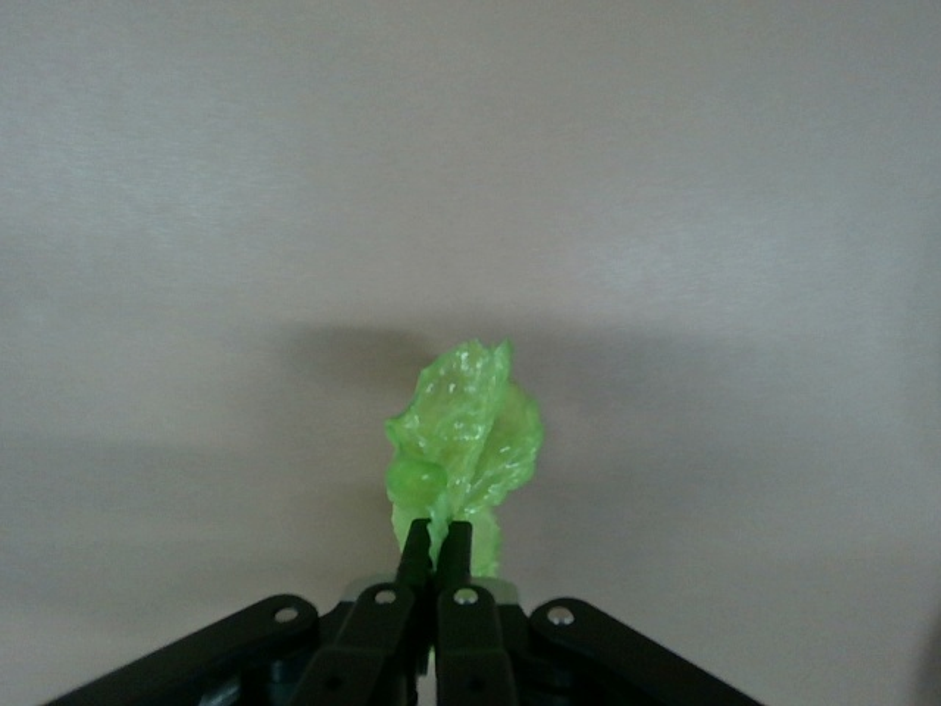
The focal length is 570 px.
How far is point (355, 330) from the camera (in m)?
0.223
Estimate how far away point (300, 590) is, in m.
0.234
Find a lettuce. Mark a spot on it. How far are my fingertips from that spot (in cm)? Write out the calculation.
Where the fingertips would meet: at (439, 574), depth: about 16.4 cm
Lettuce: at (463, 441), depth: about 16.2 cm
Forward = object depth - fingertip depth = 16.2 - 16.4 = -0.2 cm
Right of the fingertips: about 0.7 cm
Down from the fingertips: about -3.9 cm
Total distance = sqrt(forward^2 + right^2 + down^2) = sqrt((-0.2)^2 + 0.7^2 + (-3.9)^2) = 4.0 cm
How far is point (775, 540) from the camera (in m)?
0.275
